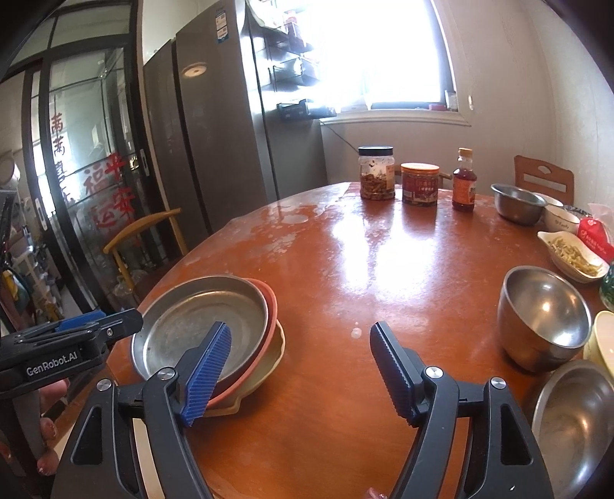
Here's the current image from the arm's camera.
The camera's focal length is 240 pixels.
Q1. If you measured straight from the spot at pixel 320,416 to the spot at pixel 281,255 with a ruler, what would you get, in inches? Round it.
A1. about 11 in

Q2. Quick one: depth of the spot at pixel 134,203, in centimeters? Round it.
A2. about 130 cm

